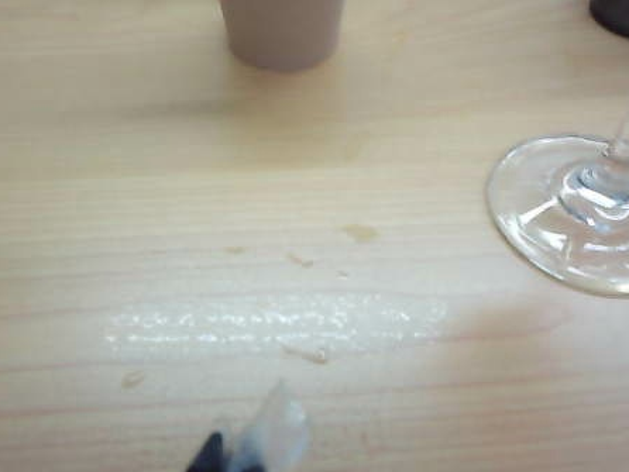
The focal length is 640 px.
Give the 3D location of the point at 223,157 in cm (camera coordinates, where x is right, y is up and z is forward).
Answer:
(-3.7, 3.2, 25.7)

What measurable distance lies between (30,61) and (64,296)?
137mm

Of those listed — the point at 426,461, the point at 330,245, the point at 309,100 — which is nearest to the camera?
the point at 426,461

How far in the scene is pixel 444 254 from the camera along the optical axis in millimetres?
228

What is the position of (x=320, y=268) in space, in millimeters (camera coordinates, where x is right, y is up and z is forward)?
(2, -11, 224)

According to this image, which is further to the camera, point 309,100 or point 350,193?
point 309,100

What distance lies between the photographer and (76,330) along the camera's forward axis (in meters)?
0.208

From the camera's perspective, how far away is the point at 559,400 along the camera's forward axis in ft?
0.644

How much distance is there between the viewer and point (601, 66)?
0.293 metres

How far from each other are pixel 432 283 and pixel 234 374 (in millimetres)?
73

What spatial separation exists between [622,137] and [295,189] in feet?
0.389

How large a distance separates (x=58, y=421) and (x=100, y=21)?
205mm

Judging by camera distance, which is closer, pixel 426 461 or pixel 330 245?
pixel 426 461

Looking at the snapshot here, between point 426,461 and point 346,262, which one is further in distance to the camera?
point 346,262

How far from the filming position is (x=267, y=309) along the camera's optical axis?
0.214 meters

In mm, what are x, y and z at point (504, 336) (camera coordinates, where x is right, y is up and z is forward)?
(60, -32, 209)

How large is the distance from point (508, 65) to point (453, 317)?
13.9 centimetres

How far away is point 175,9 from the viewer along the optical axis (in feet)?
1.047

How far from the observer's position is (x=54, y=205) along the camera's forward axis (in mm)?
240

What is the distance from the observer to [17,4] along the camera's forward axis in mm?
320

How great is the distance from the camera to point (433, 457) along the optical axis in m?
0.185

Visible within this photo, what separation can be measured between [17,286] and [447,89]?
192 mm

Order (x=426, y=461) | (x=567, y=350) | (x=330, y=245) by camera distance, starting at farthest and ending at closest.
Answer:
(x=330, y=245) → (x=567, y=350) → (x=426, y=461)
